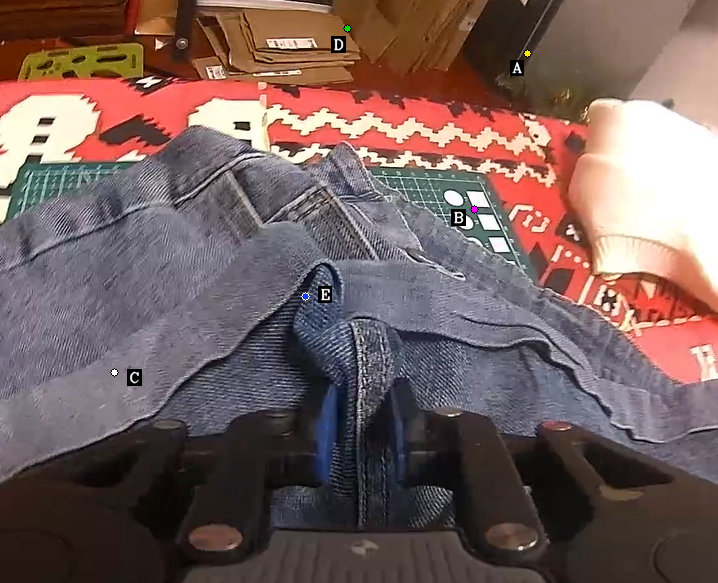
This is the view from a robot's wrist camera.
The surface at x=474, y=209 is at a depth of 12.5 inches.
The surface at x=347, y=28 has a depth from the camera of 52.4 inches.
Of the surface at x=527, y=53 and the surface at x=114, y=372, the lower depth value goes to the surface at x=114, y=372.
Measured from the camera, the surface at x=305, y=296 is 6.4 inches away.
